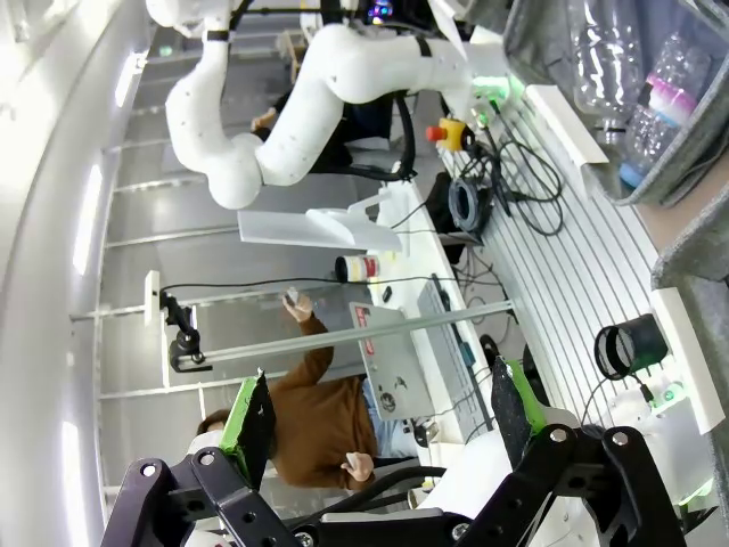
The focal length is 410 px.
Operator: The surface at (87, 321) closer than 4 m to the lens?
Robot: yes
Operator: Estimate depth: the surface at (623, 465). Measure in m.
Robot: Around 0.08 m.
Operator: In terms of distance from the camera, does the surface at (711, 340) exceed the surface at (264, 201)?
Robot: no
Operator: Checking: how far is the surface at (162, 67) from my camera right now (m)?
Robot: Somewhere near 3.80 m.
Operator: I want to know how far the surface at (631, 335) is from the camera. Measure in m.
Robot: Close to 0.50 m.
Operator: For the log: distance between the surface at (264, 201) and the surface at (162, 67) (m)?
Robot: Close to 2.29 m.
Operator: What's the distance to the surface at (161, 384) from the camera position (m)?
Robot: I'd estimate 2.35 m.
